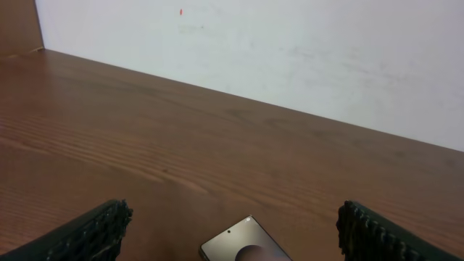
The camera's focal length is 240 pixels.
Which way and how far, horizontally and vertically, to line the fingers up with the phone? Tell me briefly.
1.2 cm right and 15.0 cm down in the tool frame.
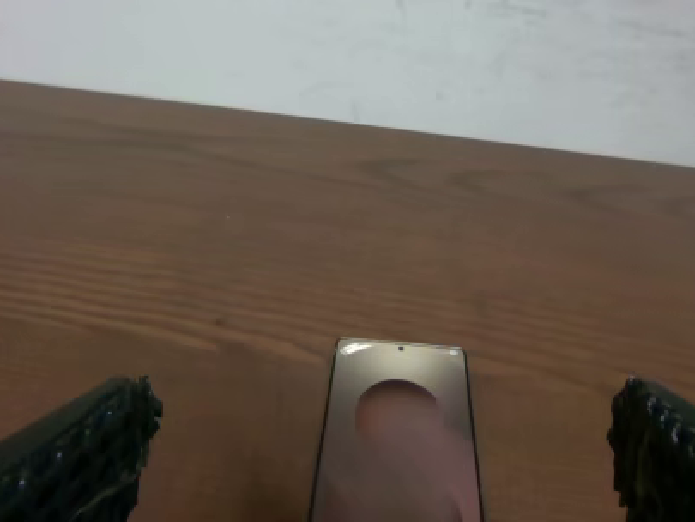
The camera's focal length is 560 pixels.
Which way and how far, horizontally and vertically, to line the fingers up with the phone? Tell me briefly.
0.7 cm right and 15.7 cm down in the tool frame.
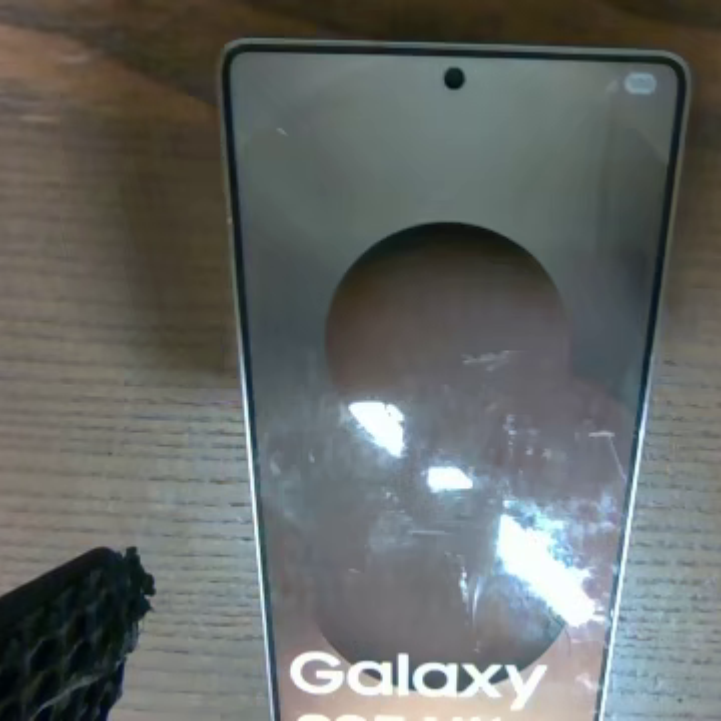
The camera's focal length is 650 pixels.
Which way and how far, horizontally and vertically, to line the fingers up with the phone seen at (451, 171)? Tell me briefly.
0.1 cm right and 5.3 cm up in the tool frame.
